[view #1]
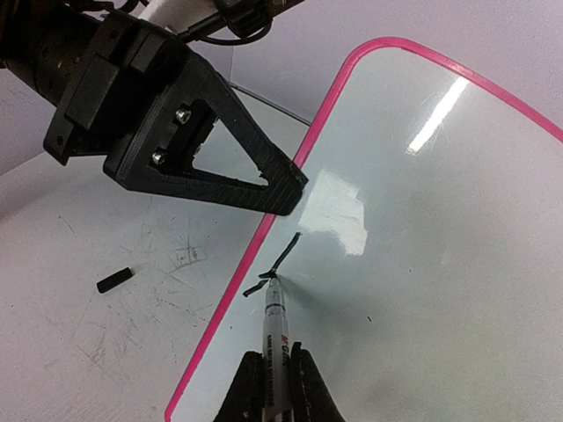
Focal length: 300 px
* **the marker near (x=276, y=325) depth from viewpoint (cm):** 10
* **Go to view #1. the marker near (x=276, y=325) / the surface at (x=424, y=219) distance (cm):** 8
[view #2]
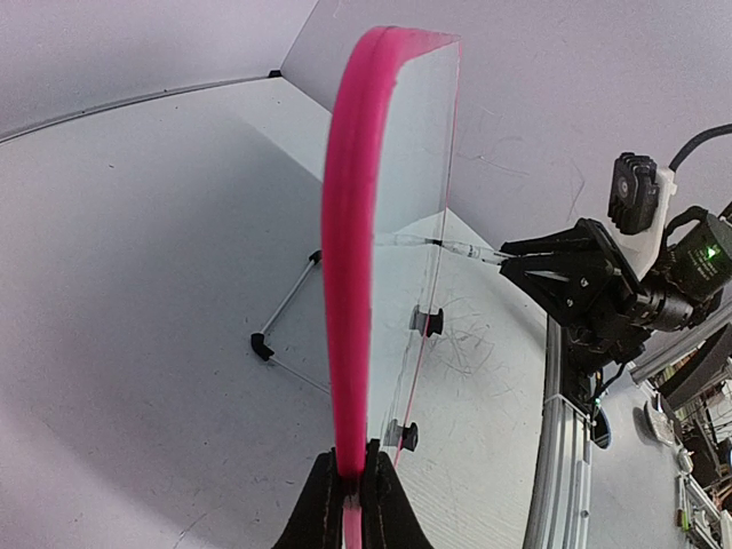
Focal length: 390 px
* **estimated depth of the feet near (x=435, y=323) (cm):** 47
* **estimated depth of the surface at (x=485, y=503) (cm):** 34
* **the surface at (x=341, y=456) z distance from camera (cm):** 8
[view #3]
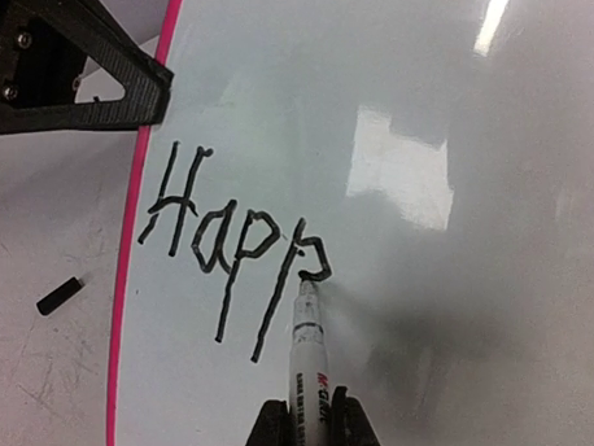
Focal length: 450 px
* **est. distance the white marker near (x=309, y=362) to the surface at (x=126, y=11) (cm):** 70
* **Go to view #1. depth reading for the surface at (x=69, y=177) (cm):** 39
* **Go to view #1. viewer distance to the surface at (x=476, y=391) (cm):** 11
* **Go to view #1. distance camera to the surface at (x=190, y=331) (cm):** 28
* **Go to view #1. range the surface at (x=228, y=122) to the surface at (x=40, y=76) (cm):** 11
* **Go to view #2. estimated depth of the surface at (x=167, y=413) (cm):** 25
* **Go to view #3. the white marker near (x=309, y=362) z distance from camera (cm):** 11
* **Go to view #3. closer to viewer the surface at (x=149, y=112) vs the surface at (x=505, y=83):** surface at (x=505, y=83)
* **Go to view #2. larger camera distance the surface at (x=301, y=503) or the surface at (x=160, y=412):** surface at (x=160, y=412)
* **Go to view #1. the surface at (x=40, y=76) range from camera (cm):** 12
